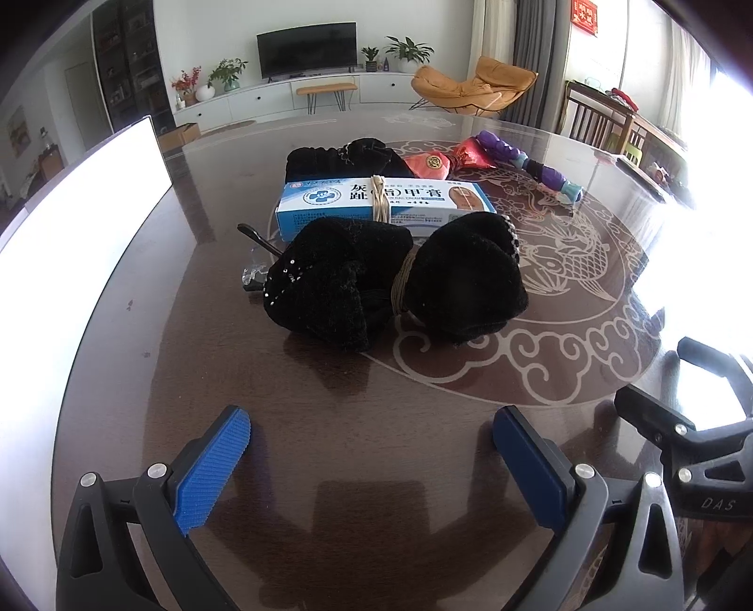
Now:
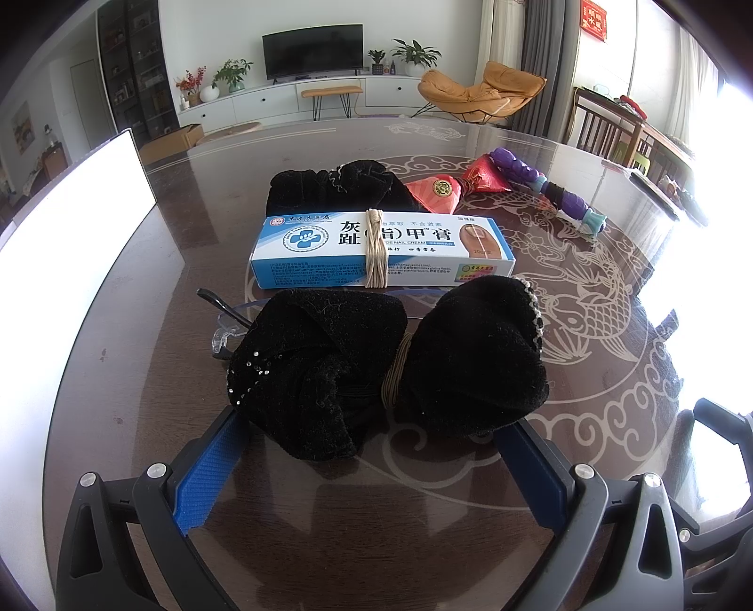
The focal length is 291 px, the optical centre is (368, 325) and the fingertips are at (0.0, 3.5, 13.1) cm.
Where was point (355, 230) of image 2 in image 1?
[362, 190]
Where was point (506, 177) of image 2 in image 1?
[492, 157]
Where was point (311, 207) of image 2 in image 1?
[324, 175]
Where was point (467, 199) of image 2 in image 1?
[456, 174]
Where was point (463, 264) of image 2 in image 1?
[452, 214]
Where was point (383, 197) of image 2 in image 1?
[385, 167]
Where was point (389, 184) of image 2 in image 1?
[389, 156]
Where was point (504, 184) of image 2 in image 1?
[489, 162]
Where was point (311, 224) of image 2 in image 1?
[325, 186]
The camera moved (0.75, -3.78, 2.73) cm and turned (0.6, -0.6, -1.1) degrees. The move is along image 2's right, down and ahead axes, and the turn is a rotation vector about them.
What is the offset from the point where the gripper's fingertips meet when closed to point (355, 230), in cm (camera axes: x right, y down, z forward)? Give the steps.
Match in image 1: (362, 190)
Lens distortion: too large to triangulate
Depth ~ 16.0 cm
Right of the camera ~ -0.8 cm
Down from the camera ~ -5.4 cm
From the fingertips = (right, down, depth) - fingertips = (-0.8, -5.4, 16.0) - (0.0, 3.5, 13.1) = (-0.8, -8.9, 2.9) cm
Between the fingers? no
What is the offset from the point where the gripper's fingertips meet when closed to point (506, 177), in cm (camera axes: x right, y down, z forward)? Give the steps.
Match in image 1: (492, 157)
Lens distortion: too large to triangulate
Depth ~ 23.9 cm
Right of the camera ~ 13.8 cm
Down from the camera ~ -14.8 cm
From the fingertips = (right, down, depth) - fingertips = (13.8, -14.8, 23.9) - (0.0, 3.5, 13.1) = (13.8, -18.3, 10.8) cm
Between the fingers? no
